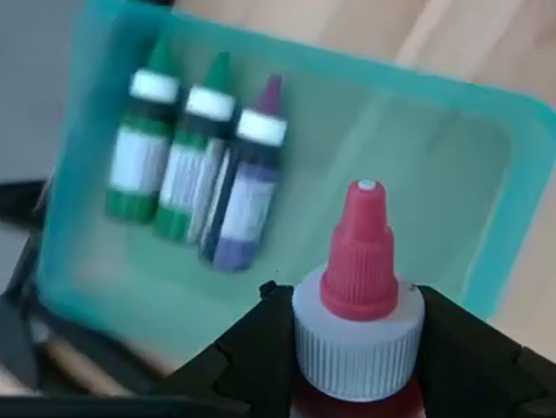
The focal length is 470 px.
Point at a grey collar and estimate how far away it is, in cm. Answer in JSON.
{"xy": [357, 339], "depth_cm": 8.3}
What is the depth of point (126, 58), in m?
0.291
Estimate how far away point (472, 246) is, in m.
0.278
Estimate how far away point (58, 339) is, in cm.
35.8
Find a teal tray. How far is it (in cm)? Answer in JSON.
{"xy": [446, 148], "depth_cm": 27.3}
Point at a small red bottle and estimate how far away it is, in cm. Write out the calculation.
Position in the image: (357, 271)
Endpoints: (297, 328), (419, 336)
Span in the image = √((419 − 297)² + (336 − 328)²) = 122 px
Actual span ≈ 2.3 cm
Depth = focal length × actual span ÷ span in the image = 470 × 2.3 ÷ 122 = 8.9 cm
